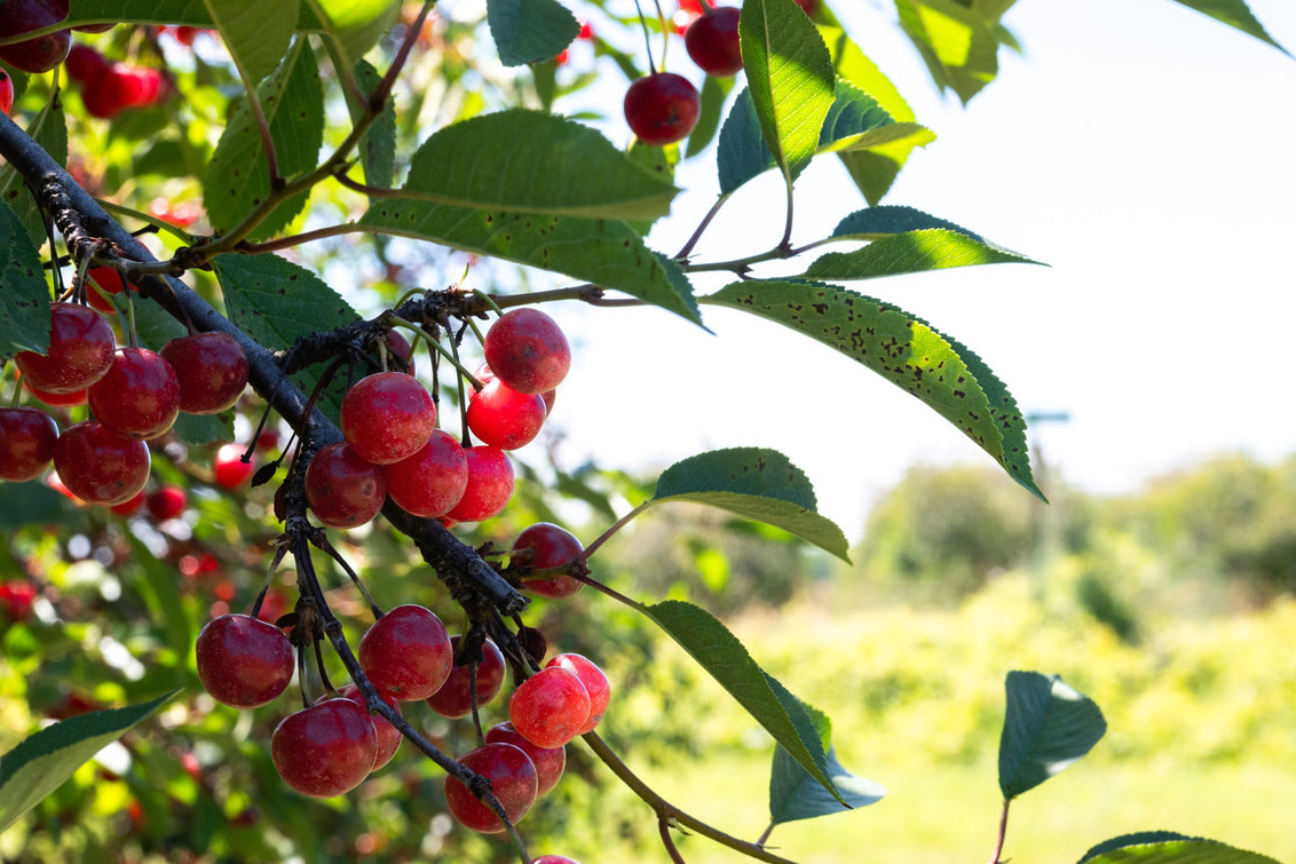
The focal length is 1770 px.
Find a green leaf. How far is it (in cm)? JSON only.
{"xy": [546, 245], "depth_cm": 30.6}
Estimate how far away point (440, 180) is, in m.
0.305
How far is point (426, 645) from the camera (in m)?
0.348
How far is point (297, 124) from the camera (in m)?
0.403
